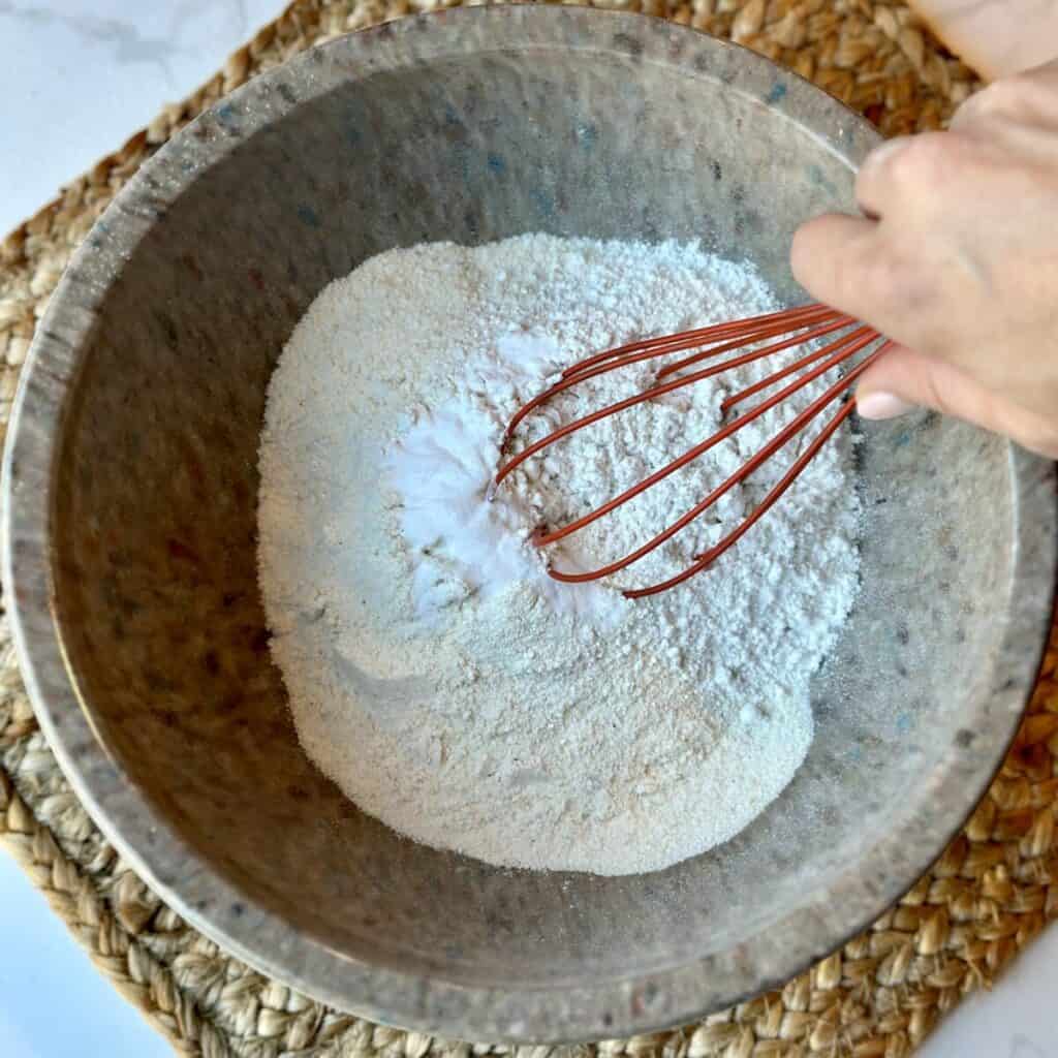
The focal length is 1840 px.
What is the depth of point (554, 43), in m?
0.53
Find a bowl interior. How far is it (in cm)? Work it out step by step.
Pixel: (198, 495)
Endpoints: (287, 73), (709, 992)
Span in the image = √((709 − 287)² + (992 − 73)²) = 1011 px
Actual span ≈ 28.7 cm
Distance = focal length × actual span / span in the image = 1840 × 28.7 / 1011 = 52.2 cm
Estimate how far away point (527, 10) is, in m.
0.53
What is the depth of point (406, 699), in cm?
52.9
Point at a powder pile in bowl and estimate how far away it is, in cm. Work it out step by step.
Pixel: (475, 595)
Endpoints: (396, 251), (676, 860)
Span in the image = √((676 − 396)² + (860 − 251)²) = 670 px
Actual span ≈ 19.4 cm
Distance = focal length × actual span / span in the image = 1840 × 19.4 / 670 = 53.3 cm
